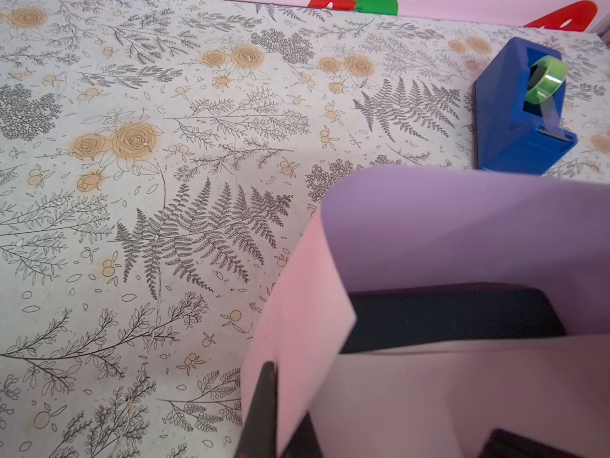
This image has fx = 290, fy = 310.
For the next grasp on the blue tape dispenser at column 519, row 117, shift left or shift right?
Right, that's it.
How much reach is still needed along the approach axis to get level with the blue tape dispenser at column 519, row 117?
It's 24 centimetres.
